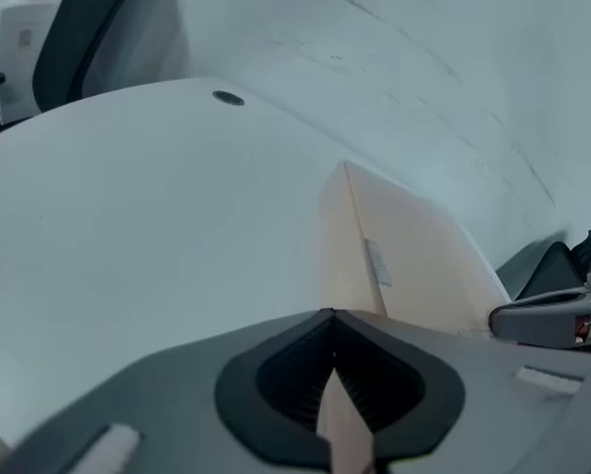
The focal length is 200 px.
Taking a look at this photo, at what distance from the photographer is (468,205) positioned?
1.688 ft

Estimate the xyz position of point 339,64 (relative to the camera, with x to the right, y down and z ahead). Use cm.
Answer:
(8.6, -39.9, 36.5)

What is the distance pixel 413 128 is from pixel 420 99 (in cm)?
7.9

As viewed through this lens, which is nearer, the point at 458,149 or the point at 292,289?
the point at 292,289

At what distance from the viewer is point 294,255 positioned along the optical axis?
19.5cm

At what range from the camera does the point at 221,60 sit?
40.8 cm

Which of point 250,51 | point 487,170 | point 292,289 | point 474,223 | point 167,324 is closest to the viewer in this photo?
point 167,324

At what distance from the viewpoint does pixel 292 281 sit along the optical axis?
6.95 inches

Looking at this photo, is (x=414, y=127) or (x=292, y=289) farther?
(x=414, y=127)

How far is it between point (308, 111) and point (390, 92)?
0.696 ft

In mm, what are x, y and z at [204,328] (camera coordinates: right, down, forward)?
(-60, 60, 127)

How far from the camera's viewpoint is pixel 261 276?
16.9 cm

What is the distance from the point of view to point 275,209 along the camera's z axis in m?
0.224

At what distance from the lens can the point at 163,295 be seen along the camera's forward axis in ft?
0.420

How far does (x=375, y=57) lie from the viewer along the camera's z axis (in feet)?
1.094

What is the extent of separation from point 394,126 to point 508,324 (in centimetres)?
49.1

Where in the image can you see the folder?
[424, 264]

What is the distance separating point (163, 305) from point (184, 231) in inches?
2.44
